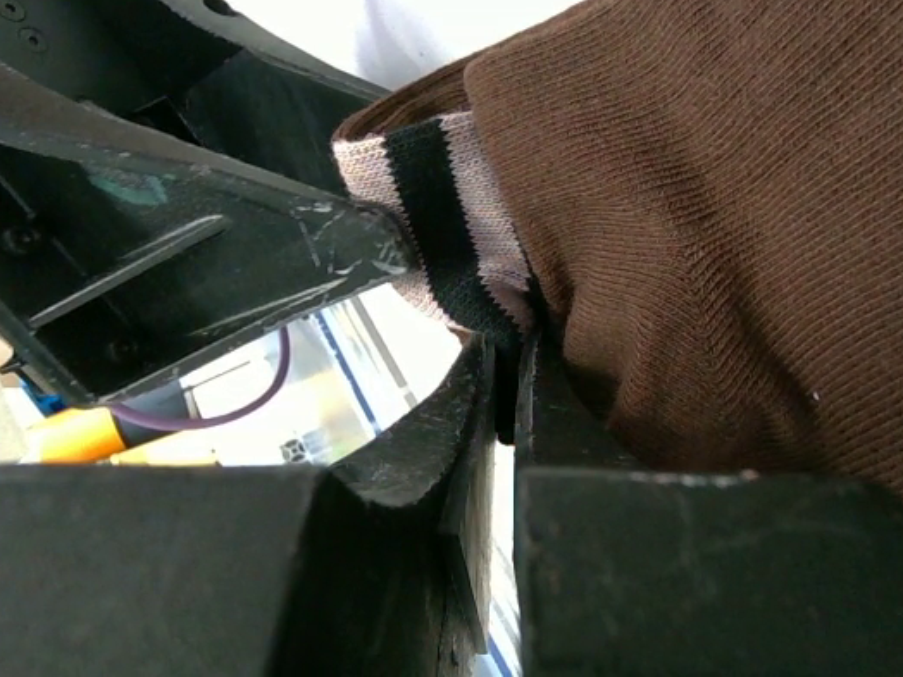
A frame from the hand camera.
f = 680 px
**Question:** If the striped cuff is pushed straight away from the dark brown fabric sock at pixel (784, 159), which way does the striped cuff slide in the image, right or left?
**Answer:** left

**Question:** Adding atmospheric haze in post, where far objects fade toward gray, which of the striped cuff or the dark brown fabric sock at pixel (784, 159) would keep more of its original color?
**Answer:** the dark brown fabric sock

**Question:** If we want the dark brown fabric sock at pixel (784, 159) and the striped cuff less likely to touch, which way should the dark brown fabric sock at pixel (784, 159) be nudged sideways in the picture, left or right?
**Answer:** right

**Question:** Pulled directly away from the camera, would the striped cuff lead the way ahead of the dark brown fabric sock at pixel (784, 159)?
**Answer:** yes

